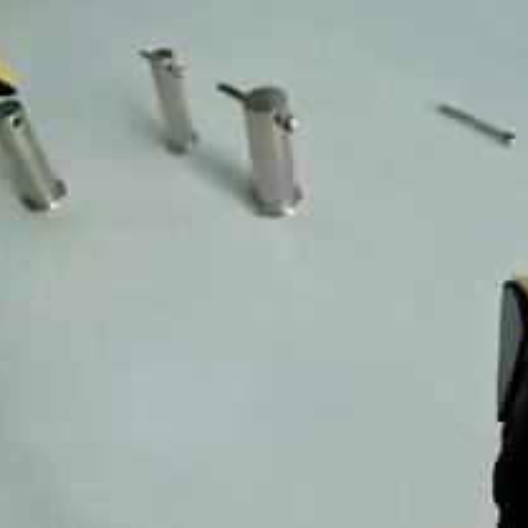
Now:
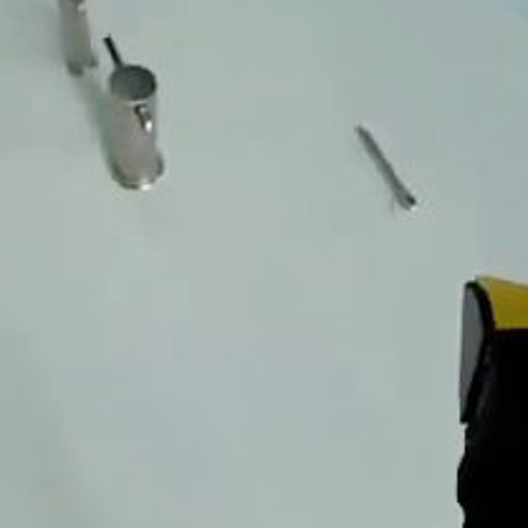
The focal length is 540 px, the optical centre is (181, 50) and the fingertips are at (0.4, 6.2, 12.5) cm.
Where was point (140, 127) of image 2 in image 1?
[281, 143]
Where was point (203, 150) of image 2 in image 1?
[328, 162]
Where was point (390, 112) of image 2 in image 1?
[456, 87]
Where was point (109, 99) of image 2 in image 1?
[235, 137]
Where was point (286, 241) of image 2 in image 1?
[430, 203]
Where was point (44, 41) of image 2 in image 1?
[138, 133]
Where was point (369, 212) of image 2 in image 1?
[480, 161]
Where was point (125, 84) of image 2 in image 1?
[260, 100]
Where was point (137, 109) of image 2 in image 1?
[277, 118]
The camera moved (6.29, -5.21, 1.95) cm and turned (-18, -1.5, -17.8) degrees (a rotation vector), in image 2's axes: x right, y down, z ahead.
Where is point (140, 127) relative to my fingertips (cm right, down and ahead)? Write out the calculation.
Match in image 1: (281, 143)
Lens distortion: small
Without the rotation = (281, 143) rotated by (18, 1.5, 17.8) degrees = (287, 3)
Parallax in x = 287 − 140 = 147 px
Pixels from centre = 287 − 181 = 106 px
Depth = (focal length × move right − pixels from centre × move ahead) ÷ parallax = (540 × 6.29 − 106 × 1.95) ÷ 147 = (3396.6 − 206.7) ÷ 147 = 3189.9 ÷ 147 = 21.7 cm
Right of the camera = (x − centre x) × depth ÷ focal length = (140 − 181) × 21.7 ÷ 540 = -1.6 cm
Down from the camera = (y − centre y) × depth ÷ focal length = (127 − 50) × 21.7 ÷ 540 = 3.1 cm
Offset = (right, down, depth) − fingertips = (-1.6, 3.1, 21.7) − (0.4, 6.2, 12.5) = (-2.0, -3.1, 9.2) cm
Is that point where the fingertips would close? no
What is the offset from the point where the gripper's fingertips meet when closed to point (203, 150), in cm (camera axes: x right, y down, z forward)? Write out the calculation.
Match in image 1: (328, 162)
Lens distortion: small
Without the rotation = (328, 162) rotated by (18, 1.5, 17.8) degrees = (324, 34)
Parallax in x = 324 − 203 = 121 px
Pixels from centre = 324 − 181 = 143 px
Depth = (focal length × move right − pixels from centre × move ahead) ÷ parallax = (540 × 6.29 − 143 × 1.95) ÷ 121 = (3396.6 − 278.85) ÷ 121 = 3117.75 ÷ 121 = 25.8 cm
Right of the camera = (x − centre x) × depth ÷ focal length = (203 − 181) × 25.8 ÷ 540 = 1.1 cm
Down from the camera = (y − centre y) × depth ÷ focal length = (150 − 50) × 25.8 ÷ 540 = 4.8 cm
Offset = (right, down, depth) − fingertips = (1.1, 4.8, 25.8) − (0.4, 6.2, 12.5) = (0.7, -1.4, 13.3) cm
Is that point where the fingertips would close? no
